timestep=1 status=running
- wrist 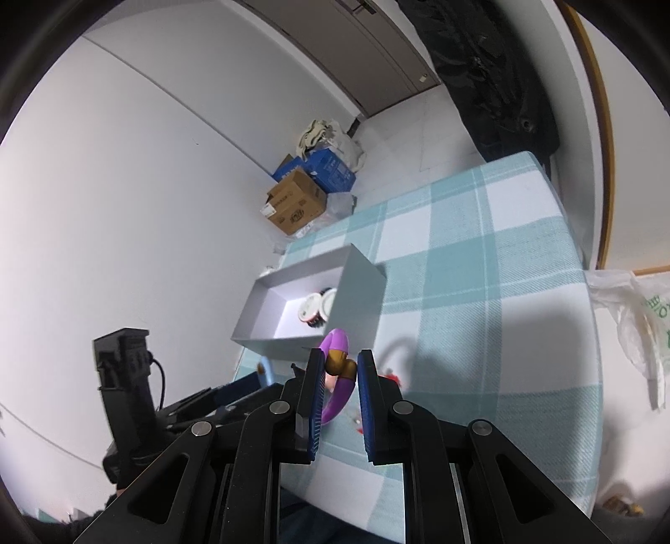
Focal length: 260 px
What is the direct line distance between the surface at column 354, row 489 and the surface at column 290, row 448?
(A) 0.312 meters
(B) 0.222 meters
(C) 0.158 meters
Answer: C
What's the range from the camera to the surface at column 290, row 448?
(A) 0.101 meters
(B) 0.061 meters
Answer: B
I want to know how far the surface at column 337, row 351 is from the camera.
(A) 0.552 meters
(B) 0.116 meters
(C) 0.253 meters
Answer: B
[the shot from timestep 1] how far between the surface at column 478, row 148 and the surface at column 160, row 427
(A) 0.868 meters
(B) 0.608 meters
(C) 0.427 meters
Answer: B
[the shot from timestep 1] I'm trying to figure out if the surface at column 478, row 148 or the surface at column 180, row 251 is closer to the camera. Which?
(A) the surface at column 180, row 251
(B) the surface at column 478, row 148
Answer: B
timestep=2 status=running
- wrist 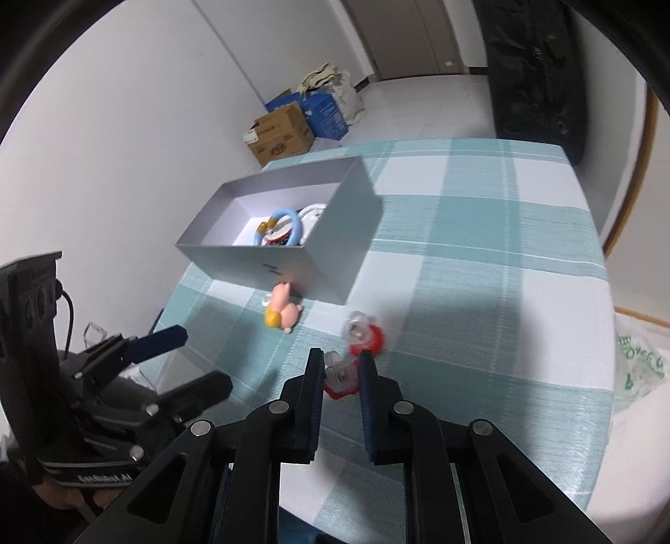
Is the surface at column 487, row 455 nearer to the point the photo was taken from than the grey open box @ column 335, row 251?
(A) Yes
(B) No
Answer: A
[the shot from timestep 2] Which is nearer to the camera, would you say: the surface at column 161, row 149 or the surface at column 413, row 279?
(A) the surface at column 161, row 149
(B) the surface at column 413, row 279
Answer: B
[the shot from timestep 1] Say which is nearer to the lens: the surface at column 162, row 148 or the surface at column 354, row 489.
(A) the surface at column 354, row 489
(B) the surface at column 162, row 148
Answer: A
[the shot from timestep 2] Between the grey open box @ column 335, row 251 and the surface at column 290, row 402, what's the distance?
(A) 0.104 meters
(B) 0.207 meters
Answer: A
